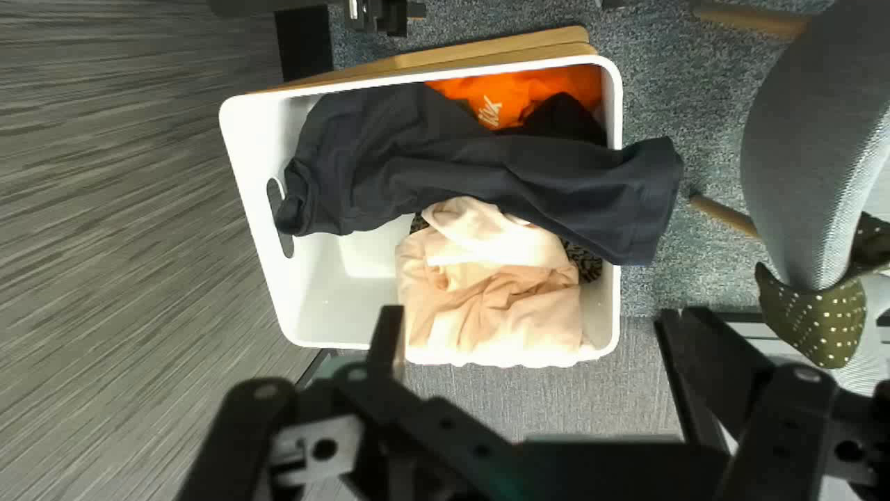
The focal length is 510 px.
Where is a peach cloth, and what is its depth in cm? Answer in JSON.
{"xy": [487, 299], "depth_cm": 58.0}
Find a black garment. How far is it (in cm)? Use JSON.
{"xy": [451, 163], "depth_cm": 53.9}
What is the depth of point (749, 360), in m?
0.13
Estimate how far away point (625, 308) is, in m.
1.44
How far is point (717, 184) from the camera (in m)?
1.24
